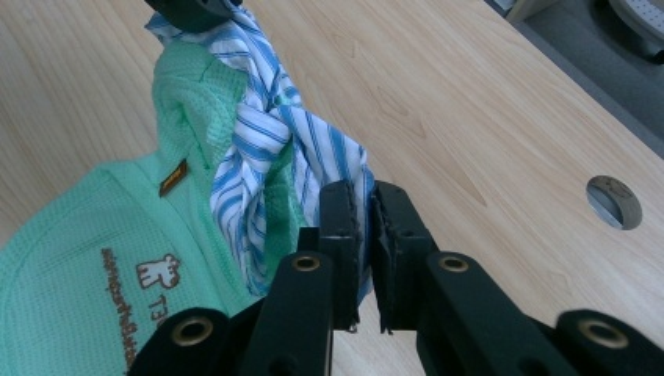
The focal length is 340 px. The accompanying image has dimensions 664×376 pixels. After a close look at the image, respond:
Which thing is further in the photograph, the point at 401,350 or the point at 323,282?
the point at 401,350

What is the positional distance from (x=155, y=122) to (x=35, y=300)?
0.129 metres

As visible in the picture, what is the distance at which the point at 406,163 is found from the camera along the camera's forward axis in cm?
26.4

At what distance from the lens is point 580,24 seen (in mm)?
1296

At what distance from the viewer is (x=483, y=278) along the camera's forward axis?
0.065 m

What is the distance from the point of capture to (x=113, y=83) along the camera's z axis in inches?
10.03

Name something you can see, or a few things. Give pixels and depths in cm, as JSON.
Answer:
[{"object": "ribbon", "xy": [259, 148], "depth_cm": 9.7}, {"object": "small brown label", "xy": [173, 177], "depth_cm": 22.6}, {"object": "bag", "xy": [86, 235], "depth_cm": 20.4}]

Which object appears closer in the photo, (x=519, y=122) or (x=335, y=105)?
(x=335, y=105)

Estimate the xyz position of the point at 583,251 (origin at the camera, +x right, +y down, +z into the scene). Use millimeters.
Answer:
(190, 48, 255)

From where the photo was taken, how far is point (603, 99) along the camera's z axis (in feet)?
3.720

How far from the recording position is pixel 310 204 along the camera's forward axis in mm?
96

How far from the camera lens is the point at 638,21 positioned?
125.0cm

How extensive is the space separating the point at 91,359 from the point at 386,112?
0.830 ft

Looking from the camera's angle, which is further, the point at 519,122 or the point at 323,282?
the point at 519,122

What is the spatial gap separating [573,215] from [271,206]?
0.873 feet

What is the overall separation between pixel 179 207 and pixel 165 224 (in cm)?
1.4

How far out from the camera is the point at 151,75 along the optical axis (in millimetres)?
263

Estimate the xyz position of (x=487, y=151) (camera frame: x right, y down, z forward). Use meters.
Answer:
(0.130, -0.030, 0.282)
